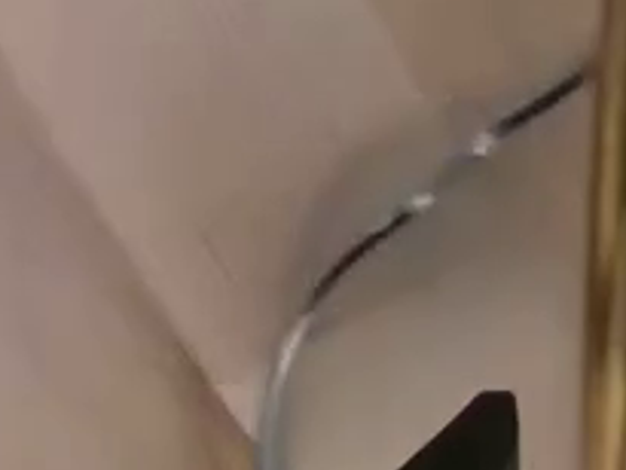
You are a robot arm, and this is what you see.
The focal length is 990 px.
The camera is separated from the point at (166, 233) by 13cm.
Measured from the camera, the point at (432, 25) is 11cm away.
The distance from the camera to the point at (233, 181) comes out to 12cm.
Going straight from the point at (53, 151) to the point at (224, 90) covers 2cm.
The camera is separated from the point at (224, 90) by 12cm.
